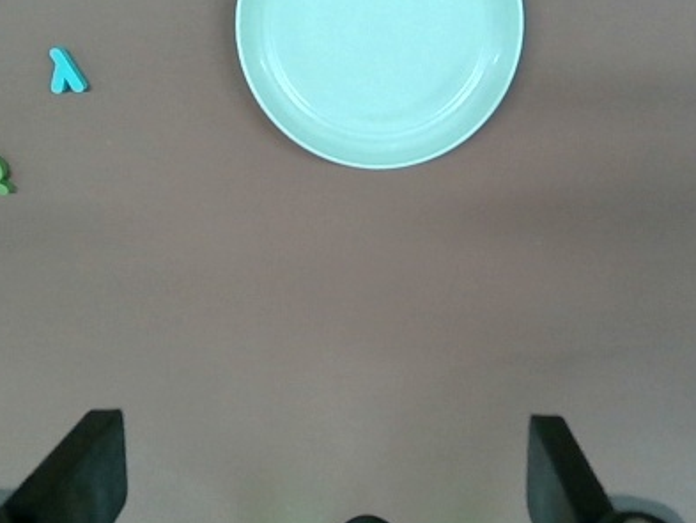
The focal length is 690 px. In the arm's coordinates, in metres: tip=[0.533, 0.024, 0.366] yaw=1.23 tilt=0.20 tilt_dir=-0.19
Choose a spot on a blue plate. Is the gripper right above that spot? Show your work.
Blue plate: pixel (379, 9)
Spot straight below the gripper: (342, 107)
Error right in the image ~ 0.029 m
Error up in the image ~ 0.071 m
Image right, in the arm's axes = (cos(yaw), sin(yaw)) = (cos(1.23), sin(1.23)) = (0.334, 0.942)
Image up, in the arm's axes = (-sin(yaw), cos(yaw)) = (-0.942, 0.334)
Move = error right * image right + error up * image up = 0.029 * (0.334, 0.942) + 0.071 * (-0.942, 0.334) = (-0.057, 0.051) m
Target = tip + move = (0.533, 0.024) + (-0.057, 0.051) = (0.476, 0.075) m
Distance to move = sqrt((-0.057)**2 + 0.051**2) = 0.076 m
Lined up (within 0.02 m)? 0.076 >= 0.02, so no
